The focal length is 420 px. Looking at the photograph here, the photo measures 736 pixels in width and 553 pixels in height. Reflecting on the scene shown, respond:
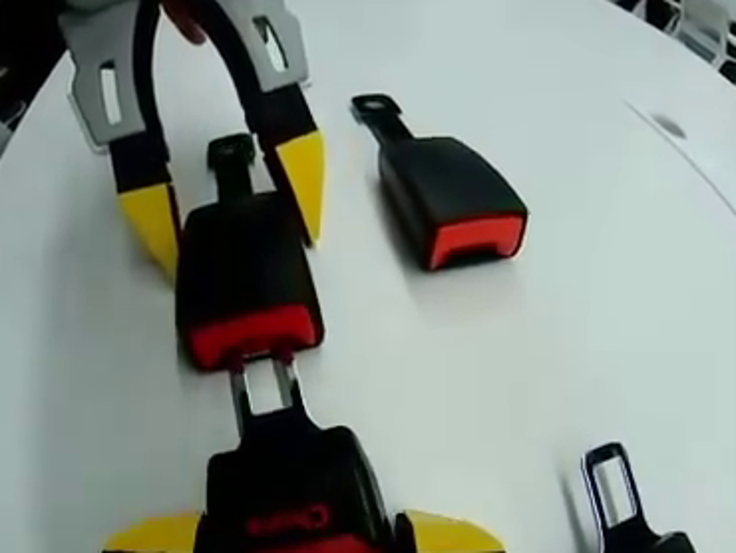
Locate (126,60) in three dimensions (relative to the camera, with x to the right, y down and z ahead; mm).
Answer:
(-88, -89, 130)

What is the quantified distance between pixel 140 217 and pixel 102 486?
0.352 ft

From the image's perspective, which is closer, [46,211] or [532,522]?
[532,522]

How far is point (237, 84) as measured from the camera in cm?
16.2

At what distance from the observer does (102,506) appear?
110 mm

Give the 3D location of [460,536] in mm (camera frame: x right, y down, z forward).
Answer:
(25, 61, 87)

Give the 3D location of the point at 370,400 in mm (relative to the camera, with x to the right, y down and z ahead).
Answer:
(2, 43, 144)

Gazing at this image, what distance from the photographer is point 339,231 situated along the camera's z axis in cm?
19.7

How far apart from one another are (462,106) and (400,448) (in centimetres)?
24.2

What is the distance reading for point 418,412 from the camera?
14.2cm

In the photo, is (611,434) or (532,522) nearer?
(532,522)

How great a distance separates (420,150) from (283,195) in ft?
0.23

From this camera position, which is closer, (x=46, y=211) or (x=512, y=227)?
(x=512, y=227)

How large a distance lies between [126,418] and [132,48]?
0.15 meters

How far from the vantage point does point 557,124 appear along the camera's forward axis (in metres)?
0.28

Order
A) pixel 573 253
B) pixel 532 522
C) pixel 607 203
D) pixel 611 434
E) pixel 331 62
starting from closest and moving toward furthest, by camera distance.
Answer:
pixel 532 522 → pixel 611 434 → pixel 573 253 → pixel 607 203 → pixel 331 62

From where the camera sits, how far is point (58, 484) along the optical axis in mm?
112

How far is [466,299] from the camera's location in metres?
0.17

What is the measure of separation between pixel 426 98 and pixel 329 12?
0.859 feet

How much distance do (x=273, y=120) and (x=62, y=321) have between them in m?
0.13

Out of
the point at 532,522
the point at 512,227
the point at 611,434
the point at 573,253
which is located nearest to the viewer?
the point at 532,522

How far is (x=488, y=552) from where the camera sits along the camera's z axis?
0.08 meters

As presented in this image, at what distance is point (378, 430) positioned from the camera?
0.451 feet
